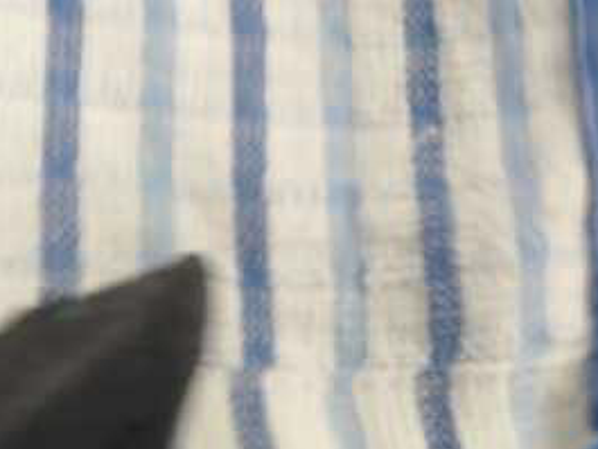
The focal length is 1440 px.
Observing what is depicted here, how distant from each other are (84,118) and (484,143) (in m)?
0.060

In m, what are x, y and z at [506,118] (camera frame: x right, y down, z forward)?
(0.032, -0.016, 0.222)

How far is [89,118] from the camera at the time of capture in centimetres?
20.8

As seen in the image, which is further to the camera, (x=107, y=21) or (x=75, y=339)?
(x=107, y=21)

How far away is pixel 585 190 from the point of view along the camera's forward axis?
0.221m

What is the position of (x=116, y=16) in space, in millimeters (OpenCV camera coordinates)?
(-27, -30, 214)

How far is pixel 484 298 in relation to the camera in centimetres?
21.1

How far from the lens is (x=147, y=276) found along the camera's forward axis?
0.153 meters

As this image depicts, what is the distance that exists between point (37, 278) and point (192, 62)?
0.132ft

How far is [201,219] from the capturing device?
0.208 m

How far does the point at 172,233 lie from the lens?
0.206m

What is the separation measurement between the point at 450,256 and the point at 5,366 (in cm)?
10.3

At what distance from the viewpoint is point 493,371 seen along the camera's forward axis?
0.208 meters

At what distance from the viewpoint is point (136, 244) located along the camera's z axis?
204 mm

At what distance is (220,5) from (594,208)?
0.214 feet

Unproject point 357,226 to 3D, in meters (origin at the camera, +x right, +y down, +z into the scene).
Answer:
(0.009, 0.000, 0.212)

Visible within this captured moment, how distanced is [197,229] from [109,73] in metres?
0.026

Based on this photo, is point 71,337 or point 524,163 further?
point 524,163

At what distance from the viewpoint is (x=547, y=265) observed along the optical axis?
215 millimetres

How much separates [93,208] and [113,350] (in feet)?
0.252
